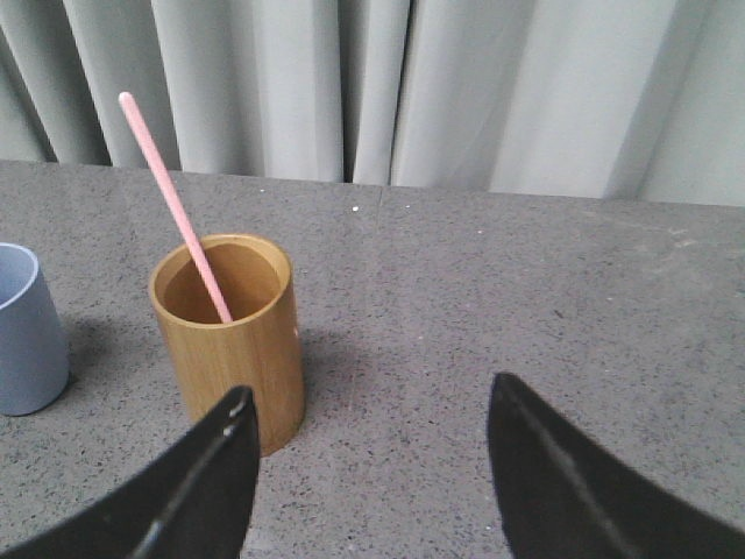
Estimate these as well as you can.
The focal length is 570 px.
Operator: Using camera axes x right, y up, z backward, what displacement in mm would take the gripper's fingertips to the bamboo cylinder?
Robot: (-67, -14, -196)
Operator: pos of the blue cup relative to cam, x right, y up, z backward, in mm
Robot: (-216, -62, -375)
